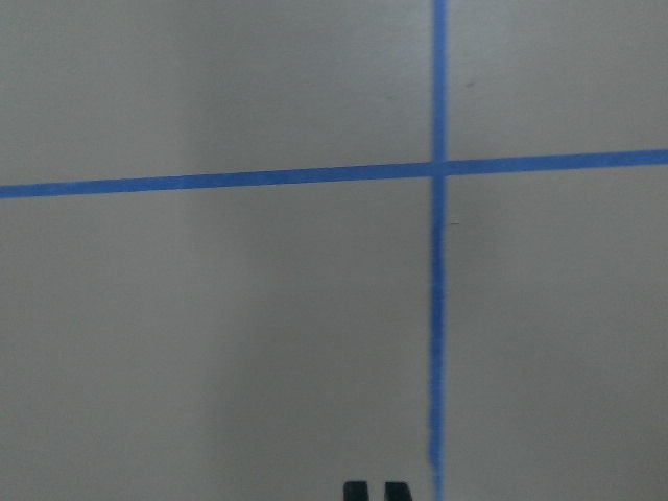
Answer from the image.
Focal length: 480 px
(1) How far would I have to move to get from the surface at (658, 157) to the surface at (603, 335) in a straight line? Round it.
Solution: Approximately 12 centimetres.
(2) How much distance separates the camera from the surface at (248, 54)? Round it.
Solution: Approximately 35 centimetres.
(3) The surface at (241, 85) — depth? Round it.
Solution: Approximately 35 centimetres.
(4) I'm wondering how far the surface at (467, 209) is from the surface at (208, 37). Round it.
Solution: Approximately 23 centimetres.
(5) Give the 3D distance separating the surface at (241, 85) and the surface at (248, 54). Round it.
Solution: Approximately 2 centimetres.
(6) Where along the depth axis is the surface at (474, 306), counting from the camera? Round it.
Solution: Approximately 33 centimetres.
(7) Can you tell how far the surface at (467, 209) is from the camera? Round it.
Solution: Approximately 33 centimetres.
